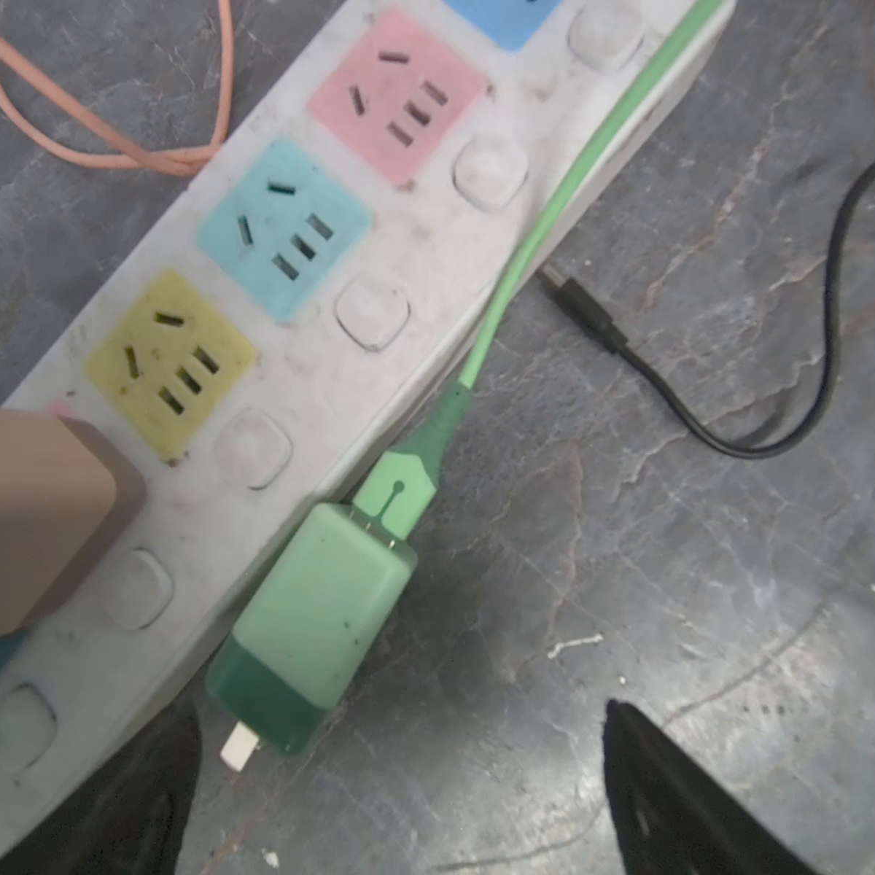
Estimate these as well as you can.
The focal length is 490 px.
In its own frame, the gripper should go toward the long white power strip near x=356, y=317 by 0.011 m left and 0.060 m up.
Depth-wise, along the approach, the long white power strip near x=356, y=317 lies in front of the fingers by 0.054 m.
